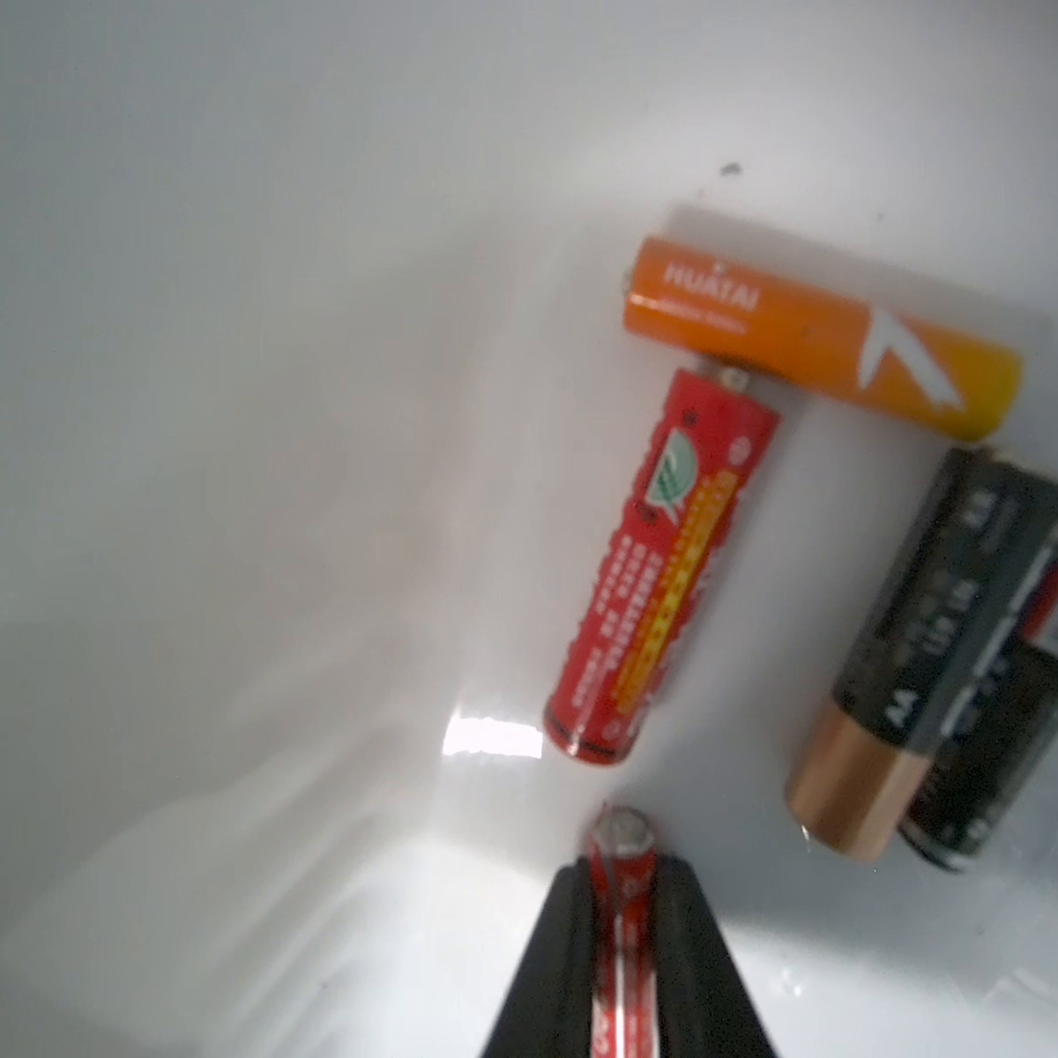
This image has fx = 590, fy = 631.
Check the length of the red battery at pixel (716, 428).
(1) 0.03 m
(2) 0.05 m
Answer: 2
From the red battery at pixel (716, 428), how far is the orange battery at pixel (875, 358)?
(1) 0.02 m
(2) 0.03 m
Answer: 1
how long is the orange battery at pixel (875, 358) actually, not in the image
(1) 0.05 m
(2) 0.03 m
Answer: 1
